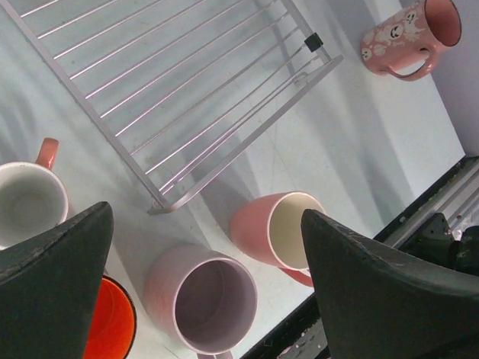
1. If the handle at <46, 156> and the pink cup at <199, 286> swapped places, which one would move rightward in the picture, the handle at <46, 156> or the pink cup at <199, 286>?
the handle
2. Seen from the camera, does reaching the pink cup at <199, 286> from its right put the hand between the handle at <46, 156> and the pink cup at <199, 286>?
no
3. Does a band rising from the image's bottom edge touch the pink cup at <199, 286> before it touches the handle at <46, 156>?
yes
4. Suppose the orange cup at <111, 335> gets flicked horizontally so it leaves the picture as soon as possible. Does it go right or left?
left
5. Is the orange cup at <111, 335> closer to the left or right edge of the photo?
left
